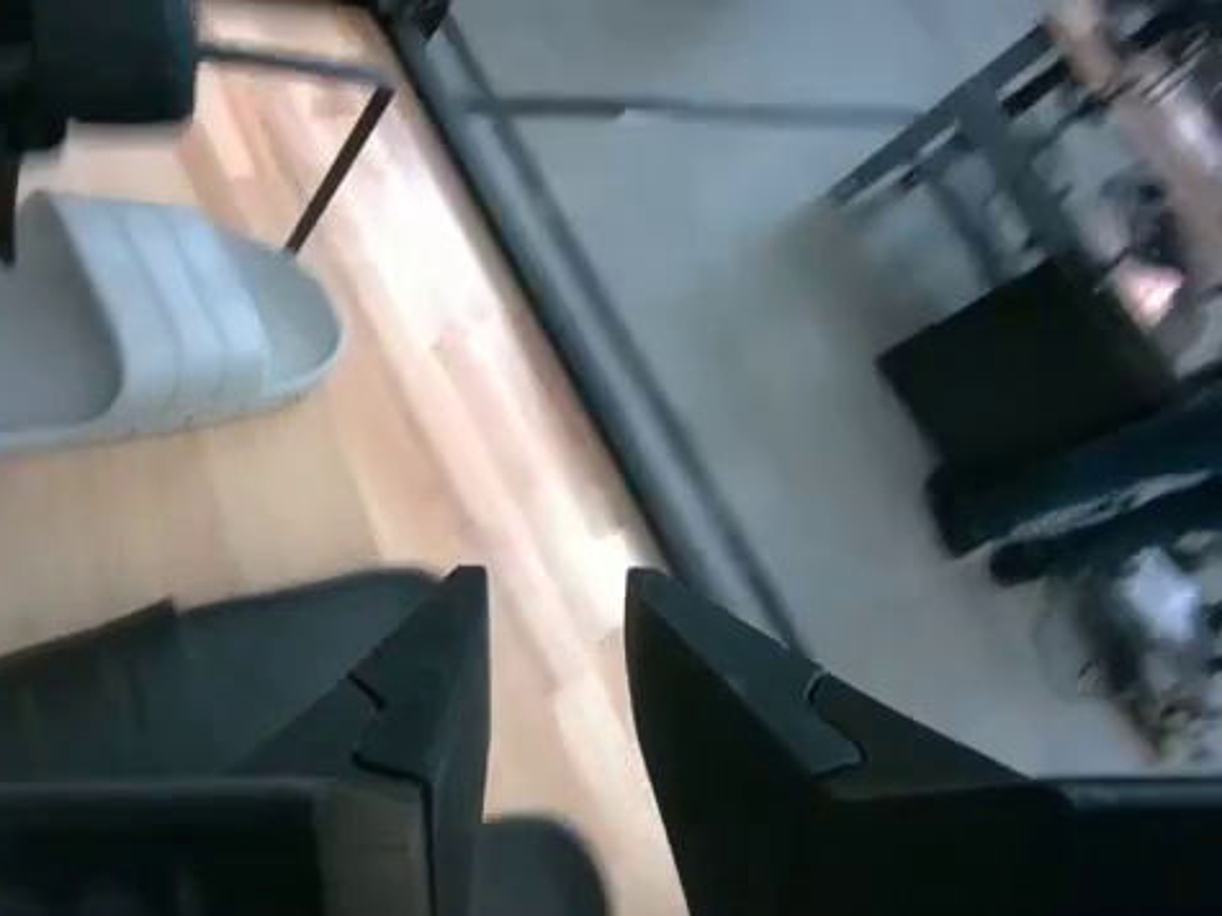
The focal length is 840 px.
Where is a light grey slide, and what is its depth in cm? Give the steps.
Pixel: (155, 325)
Opposite edges: (61, 195), (103, 441)
Apparent size = √((103 − 61)² + (441 − 195)²) = 250 px
True size ≈ 10.1 cm
Distance from the camera = focal length × true size ÷ apparent size = 840 × 10.1 ÷ 250 = 33.9 cm
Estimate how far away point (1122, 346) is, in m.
2.440
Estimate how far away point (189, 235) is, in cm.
37.5
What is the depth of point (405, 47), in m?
0.657
